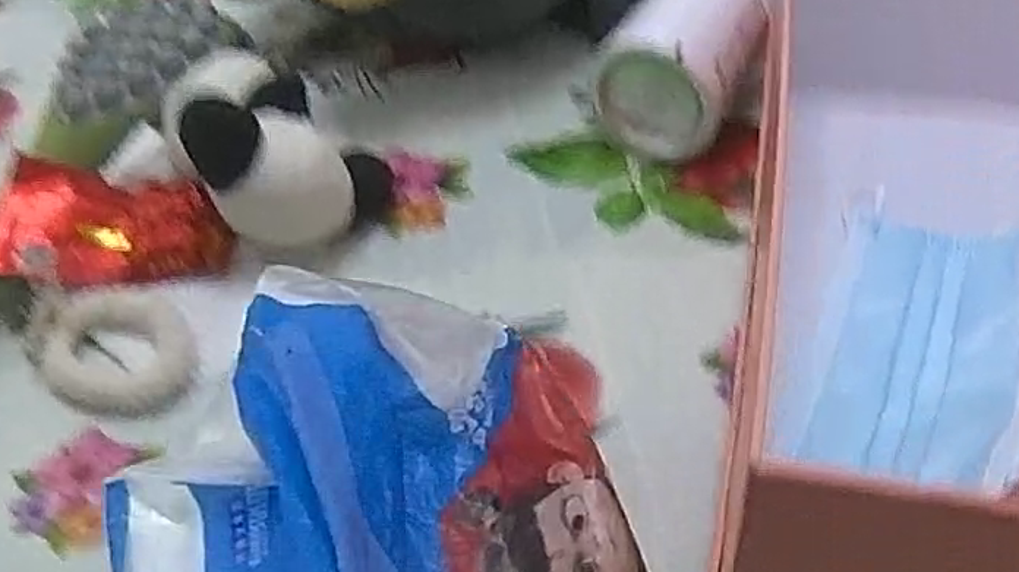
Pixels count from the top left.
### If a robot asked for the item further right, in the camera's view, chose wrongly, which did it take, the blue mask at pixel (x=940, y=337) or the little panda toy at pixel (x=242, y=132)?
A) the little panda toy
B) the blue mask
A

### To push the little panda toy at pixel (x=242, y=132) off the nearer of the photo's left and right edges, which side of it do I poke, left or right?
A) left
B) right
B

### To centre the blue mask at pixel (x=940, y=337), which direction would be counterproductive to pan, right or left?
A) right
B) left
B

